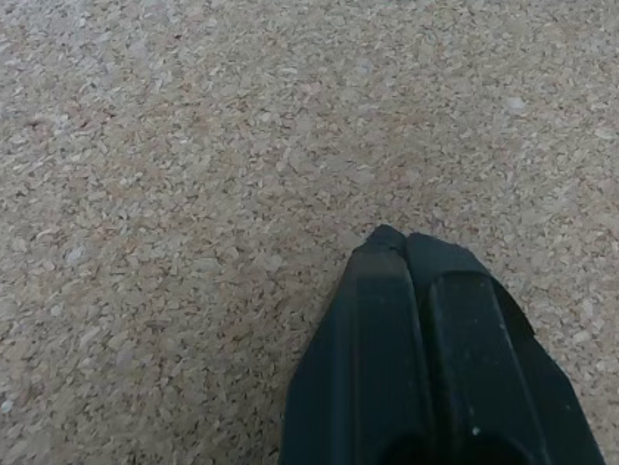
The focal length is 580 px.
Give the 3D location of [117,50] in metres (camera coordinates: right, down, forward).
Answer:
(-0.042, -0.040, 0.128)

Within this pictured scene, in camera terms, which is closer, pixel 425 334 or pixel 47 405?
pixel 425 334

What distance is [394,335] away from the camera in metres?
0.066

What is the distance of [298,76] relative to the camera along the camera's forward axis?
12.3 cm

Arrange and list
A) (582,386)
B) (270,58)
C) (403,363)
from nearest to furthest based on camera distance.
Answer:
1. (403,363)
2. (582,386)
3. (270,58)

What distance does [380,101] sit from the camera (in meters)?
0.120

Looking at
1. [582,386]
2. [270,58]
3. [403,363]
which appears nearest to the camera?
[403,363]

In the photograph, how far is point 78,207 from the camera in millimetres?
111

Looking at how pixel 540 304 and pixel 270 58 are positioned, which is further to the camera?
pixel 270 58

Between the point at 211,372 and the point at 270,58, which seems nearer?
the point at 211,372

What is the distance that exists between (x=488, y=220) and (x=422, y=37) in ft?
0.155

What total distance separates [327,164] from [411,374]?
0.060 metres

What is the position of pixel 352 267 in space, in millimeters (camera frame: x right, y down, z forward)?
(7, 5, 86)

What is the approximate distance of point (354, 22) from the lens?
5.12 inches

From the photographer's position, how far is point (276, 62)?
125mm

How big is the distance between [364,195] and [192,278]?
35 mm

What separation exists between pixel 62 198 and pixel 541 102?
98 mm

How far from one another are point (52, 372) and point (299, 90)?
70 millimetres

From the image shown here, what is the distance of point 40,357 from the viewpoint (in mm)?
99

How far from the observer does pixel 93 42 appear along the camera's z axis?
12.9cm

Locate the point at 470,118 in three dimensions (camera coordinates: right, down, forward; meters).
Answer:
(0.033, -0.023, 0.117)

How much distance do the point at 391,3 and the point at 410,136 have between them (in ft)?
0.125

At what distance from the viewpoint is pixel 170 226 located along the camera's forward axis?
109mm
